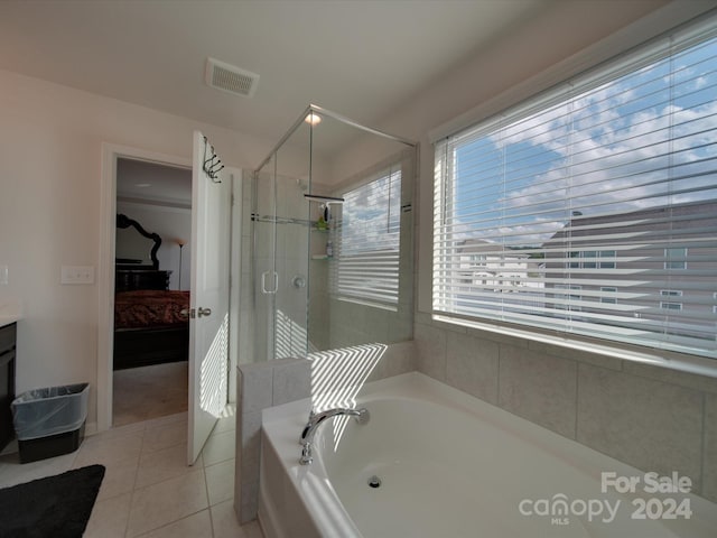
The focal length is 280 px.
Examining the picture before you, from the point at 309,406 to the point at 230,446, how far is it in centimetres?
92

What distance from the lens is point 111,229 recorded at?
6.74 feet

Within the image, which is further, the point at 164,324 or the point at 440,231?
the point at 164,324

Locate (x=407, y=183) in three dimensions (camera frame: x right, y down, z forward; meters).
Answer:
(0.36, -0.63, 2.07)

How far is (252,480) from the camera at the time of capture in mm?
1358

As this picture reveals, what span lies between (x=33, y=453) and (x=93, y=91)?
93.2 inches

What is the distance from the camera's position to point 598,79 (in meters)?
1.16

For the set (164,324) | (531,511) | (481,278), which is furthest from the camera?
(164,324)

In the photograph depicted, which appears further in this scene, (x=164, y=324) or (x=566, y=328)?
(x=164, y=324)

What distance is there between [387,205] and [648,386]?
1.71 meters

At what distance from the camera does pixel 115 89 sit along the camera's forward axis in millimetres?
1954

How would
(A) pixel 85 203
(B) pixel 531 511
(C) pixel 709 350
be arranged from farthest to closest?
(A) pixel 85 203 → (B) pixel 531 511 → (C) pixel 709 350

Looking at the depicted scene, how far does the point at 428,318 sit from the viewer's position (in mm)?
1870

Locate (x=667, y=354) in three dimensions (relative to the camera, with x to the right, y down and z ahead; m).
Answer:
(1.08, 0.30, 0.99)

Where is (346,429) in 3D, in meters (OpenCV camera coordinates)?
(-0.06, 0.84, 1.49)

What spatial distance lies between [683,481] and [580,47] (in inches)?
65.4

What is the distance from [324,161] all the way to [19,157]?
77.2 inches

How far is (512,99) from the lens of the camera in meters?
1.40

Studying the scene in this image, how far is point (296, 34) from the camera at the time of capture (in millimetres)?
1487

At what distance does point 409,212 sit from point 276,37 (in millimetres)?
1279

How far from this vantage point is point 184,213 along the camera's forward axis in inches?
234

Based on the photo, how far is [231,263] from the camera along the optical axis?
2453 mm

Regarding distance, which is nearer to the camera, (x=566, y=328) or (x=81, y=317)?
(x=566, y=328)
